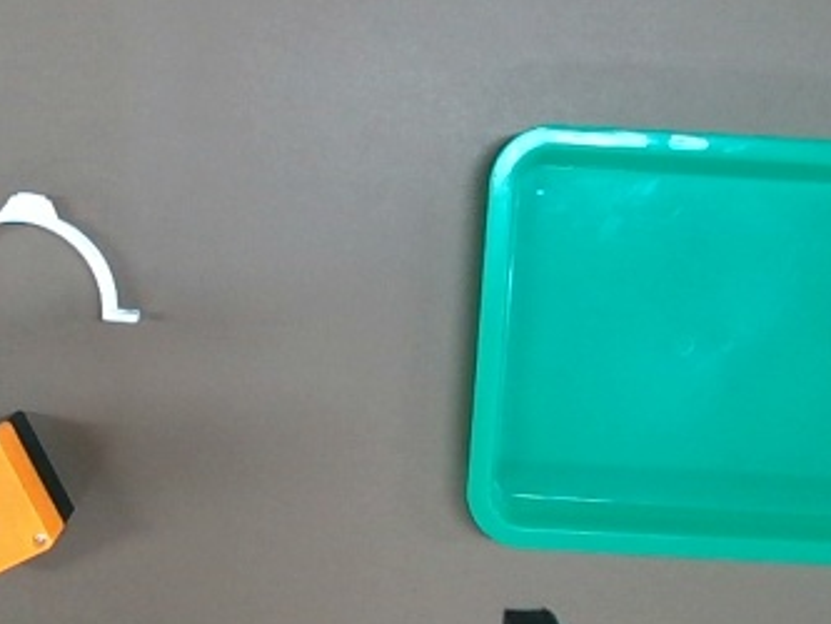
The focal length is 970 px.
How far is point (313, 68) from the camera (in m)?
0.606
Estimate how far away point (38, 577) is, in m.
0.639
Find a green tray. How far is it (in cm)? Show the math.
Pixel: (744, 338)
Edge pixels: (738, 557), (762, 138)
Size in pixels = sqrt((762 - 738)^2 + (557 - 138)^2) = 420 px
Real size ≈ 26.0 cm
Distance = focal length * real size / size in pixels = 970 * 26.0 / 420 = 60.0 cm
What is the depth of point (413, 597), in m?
0.638
